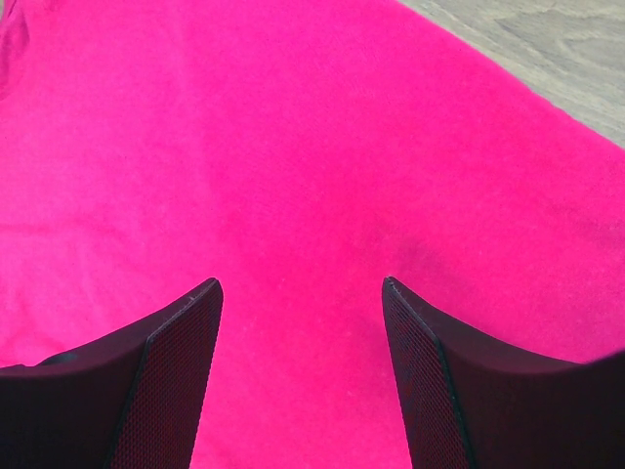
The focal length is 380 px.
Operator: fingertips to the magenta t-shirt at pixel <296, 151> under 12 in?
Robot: Yes.
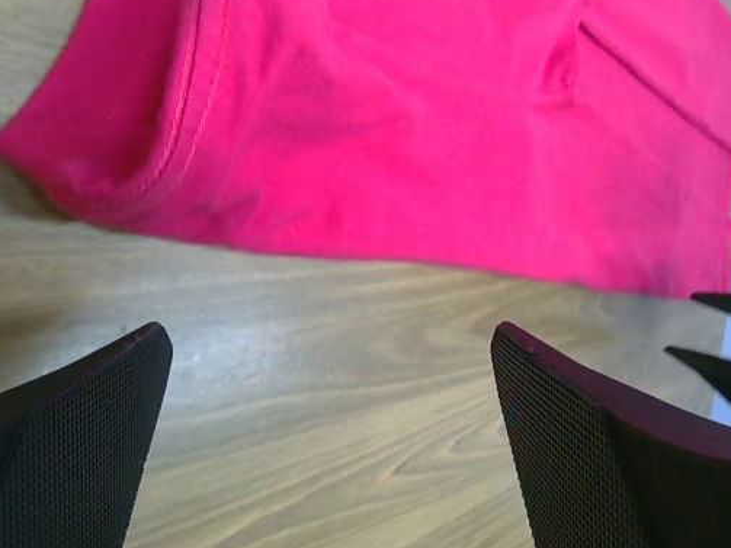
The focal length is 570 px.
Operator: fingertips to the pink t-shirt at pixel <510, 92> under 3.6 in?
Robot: No.
